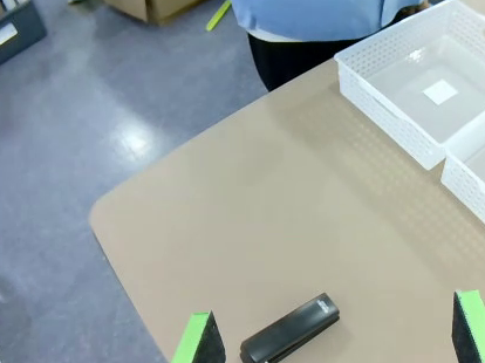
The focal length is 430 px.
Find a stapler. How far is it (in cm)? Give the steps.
Location: (291, 334)
Opposite edges: (244, 362), (333, 303)
Size in the image = sqrt((333 - 244)^2 + (362 - 303)^2) = 107 px
True size: about 11.5 cm
Distance from the camera = focal length * true size / size in the image = 430 * 11.5 / 107 = 46.2 cm
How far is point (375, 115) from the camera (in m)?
0.609
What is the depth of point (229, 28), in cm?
213.6
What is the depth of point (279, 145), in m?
0.610
